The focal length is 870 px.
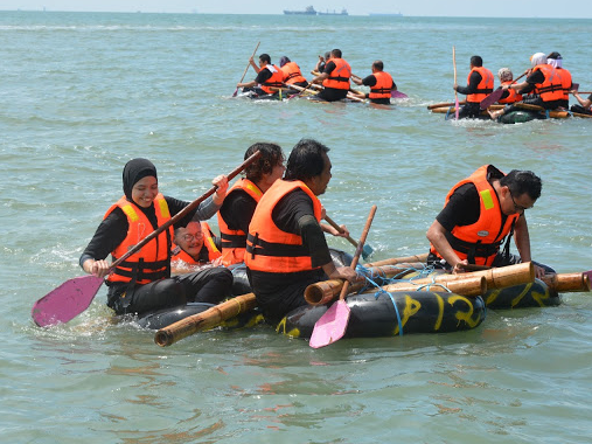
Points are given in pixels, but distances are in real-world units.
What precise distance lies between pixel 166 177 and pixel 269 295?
7224 millimetres

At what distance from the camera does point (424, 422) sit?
4967 millimetres

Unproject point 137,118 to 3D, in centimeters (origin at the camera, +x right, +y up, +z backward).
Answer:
(-348, 226, -1899)

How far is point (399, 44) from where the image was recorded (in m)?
52.0

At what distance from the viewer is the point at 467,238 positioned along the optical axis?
6.91 m

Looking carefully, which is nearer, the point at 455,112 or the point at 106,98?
the point at 455,112

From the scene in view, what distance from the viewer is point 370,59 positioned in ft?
127

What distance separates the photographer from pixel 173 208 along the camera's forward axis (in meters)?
6.70

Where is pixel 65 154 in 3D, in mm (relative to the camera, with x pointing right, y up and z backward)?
(-3879, 1132, -14626)

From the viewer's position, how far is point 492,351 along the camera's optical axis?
6.18 metres

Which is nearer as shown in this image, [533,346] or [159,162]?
[533,346]

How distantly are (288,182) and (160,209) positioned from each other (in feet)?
3.64

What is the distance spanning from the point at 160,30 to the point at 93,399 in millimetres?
69736

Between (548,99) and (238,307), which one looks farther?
(548,99)

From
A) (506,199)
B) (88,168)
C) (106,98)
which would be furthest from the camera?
(106,98)

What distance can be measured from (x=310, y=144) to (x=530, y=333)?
2.23m

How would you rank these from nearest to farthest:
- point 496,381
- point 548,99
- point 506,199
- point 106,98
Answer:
point 496,381
point 506,199
point 548,99
point 106,98

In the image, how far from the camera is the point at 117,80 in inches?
1048

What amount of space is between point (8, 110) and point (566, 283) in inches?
609

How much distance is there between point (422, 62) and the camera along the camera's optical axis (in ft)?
115

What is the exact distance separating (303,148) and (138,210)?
1.35m

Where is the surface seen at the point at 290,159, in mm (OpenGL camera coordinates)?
(-41, 441, -6123)

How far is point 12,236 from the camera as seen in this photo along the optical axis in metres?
9.80
